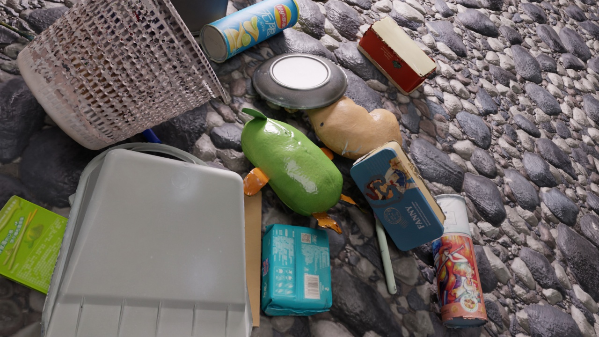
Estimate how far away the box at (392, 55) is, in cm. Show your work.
Edge pixels: (369, 27), (423, 81)
Physical size across the view ≈ 17.1 cm
Size in the image = sqrt((423 - 369)^2 + (81 - 27)^2) = 76 px
Focal length ≈ 430 px
Distance = focal length * physical size / size in the image = 430 * 17.1 / 76 = 96.8 cm
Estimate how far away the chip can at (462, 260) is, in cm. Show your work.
Edge pixels: (443, 194), (465, 327)
Physical size across the view ≈ 22.8 cm
Size in the image = sqrt((465 - 443)^2 + (327 - 194)^2) = 135 px
Distance = focal length * physical size / size in the image = 430 * 22.8 / 135 = 72.6 cm
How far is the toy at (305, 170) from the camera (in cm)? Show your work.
Edge pixels: (243, 108), (340, 233)
Physical size across the view ≈ 24.9 cm
Size in the image = sqrt((340 - 243)^2 + (233 - 108)^2) = 158 px
Distance = focal length * physical size / size in the image = 430 * 24.9 / 158 = 67.8 cm
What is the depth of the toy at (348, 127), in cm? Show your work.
Edge pixels: (317, 138), (392, 113)
Physical size across the view ≈ 14.4 cm
Size in the image = sqrt((392 - 317)^2 + (138 - 113)^2) = 79 px
Distance = focal length * physical size / size in the image = 430 * 14.4 / 79 = 78.4 cm
